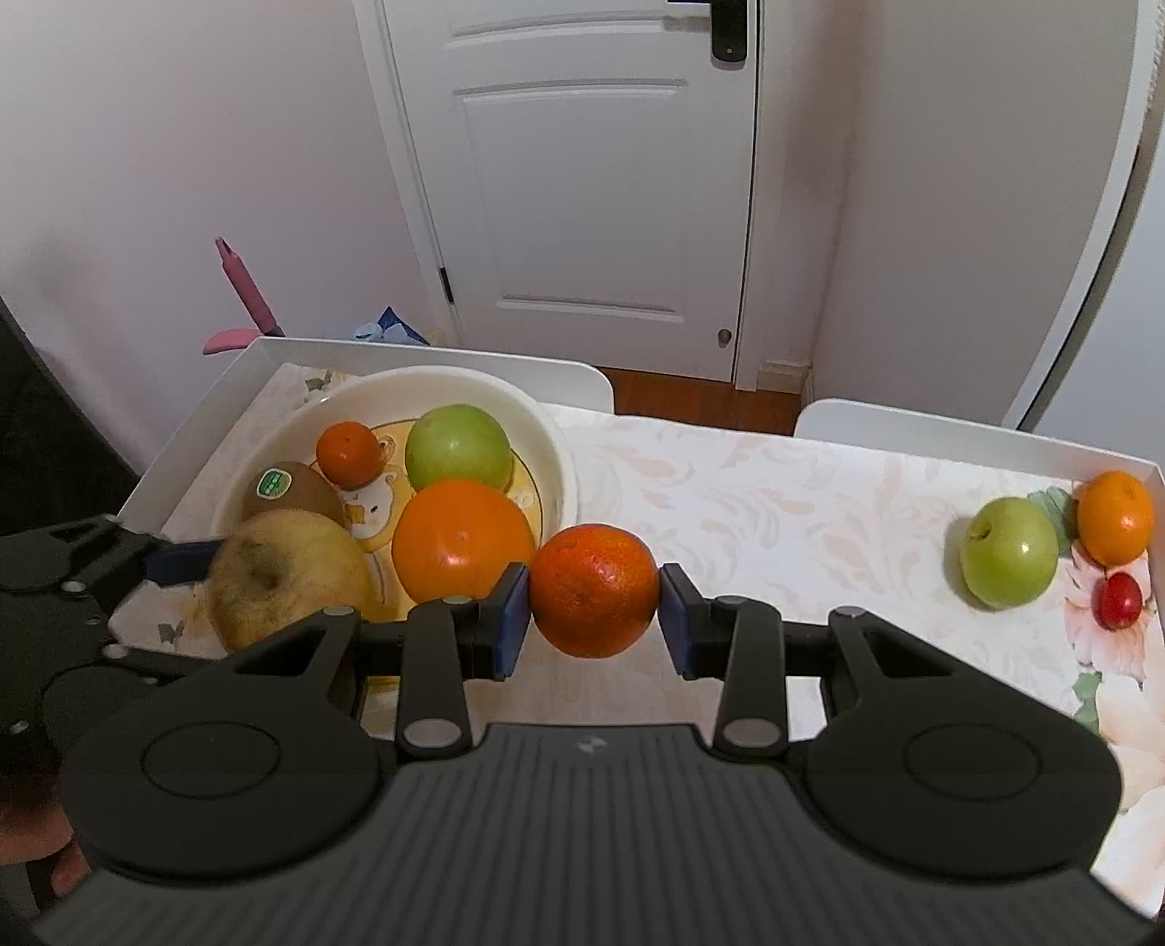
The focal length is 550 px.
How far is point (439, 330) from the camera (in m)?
1.469
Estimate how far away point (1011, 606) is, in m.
0.194
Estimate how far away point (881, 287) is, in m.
0.678
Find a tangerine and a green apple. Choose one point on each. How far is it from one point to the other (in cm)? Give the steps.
Tangerine: pixel (596, 576), depth ≈ 12.5 cm
Green apple: pixel (1009, 553), depth ≈ 18.8 cm
Offset in the image plane ≈ 18.9 cm
Depth offset = 18.8 − 12.5 = 6.3 cm
Distance = √(offset in the image plane² + depth offset²) = √(18.9² + 6.3²) = 19.9 cm
